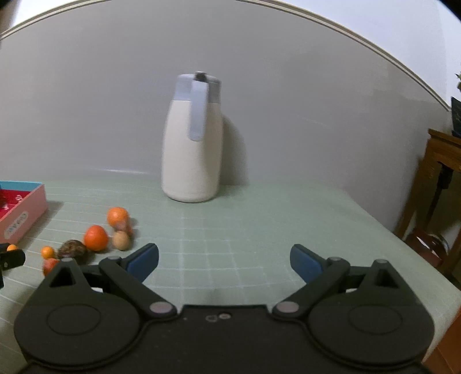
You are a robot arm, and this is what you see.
Input: which is smaller irl, the small orange seen at (95, 239) or the white bottle
Output: the small orange
Input: If the robot picked up the white bottle, would it need to carry it left or right to reach the small orange seen at (95, 239)?
Output: left
Input: In this photo, which way must the small orange seen at (95, 239) travel vertically to reach the white bottle: up or down?
Output: up
